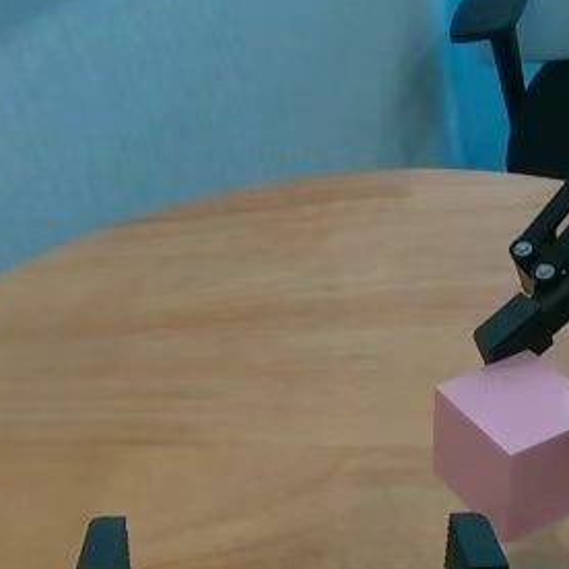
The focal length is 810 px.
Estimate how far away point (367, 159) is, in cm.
110.4
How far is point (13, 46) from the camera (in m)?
0.584
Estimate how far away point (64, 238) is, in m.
0.652
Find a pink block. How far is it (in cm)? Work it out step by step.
Position in the image: (508, 446)
Edge pixels: (488, 365), (551, 522)
Apparent span = sqrt((551 - 488)**2 + (522 - 365)**2) = 169 px
Physical span ~ 4.1 cm
Distance = focal length * physical span / apparent span = 810 * 4.1 / 169 = 19.7 cm
